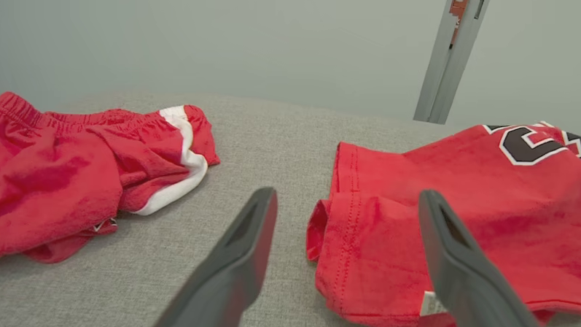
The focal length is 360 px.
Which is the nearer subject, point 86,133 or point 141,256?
point 141,256

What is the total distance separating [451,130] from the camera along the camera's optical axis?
1.423 ft

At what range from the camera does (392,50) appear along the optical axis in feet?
2.29

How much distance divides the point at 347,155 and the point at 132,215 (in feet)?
0.60

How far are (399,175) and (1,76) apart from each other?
35.27 inches

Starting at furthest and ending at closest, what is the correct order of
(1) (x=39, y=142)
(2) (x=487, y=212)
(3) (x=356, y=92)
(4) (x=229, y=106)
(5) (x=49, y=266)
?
(3) (x=356, y=92), (4) (x=229, y=106), (1) (x=39, y=142), (5) (x=49, y=266), (2) (x=487, y=212)

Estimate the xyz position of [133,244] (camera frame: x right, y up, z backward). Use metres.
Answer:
(-0.101, -0.053, -0.241)

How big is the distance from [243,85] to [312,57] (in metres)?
0.16

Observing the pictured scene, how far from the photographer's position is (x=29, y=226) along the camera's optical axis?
21.6cm

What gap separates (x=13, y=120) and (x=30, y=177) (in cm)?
8.4

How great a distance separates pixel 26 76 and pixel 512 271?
959 millimetres

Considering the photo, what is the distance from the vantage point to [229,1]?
2.271ft

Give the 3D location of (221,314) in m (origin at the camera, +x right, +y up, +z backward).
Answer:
(-0.013, -0.030, -0.070)

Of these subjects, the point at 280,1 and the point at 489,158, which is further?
the point at 280,1

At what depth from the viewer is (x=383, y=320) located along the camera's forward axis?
0.18 meters

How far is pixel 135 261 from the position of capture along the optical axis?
0.23m

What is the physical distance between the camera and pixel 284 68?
29.31 inches

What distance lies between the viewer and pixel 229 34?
2.373 feet

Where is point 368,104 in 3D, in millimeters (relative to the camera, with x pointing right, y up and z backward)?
(169, 127, -762)

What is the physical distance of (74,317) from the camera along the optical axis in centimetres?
19.8

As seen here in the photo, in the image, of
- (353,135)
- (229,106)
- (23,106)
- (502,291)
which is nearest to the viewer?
(502,291)

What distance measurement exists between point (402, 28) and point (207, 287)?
70.6 cm

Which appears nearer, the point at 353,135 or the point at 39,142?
the point at 39,142
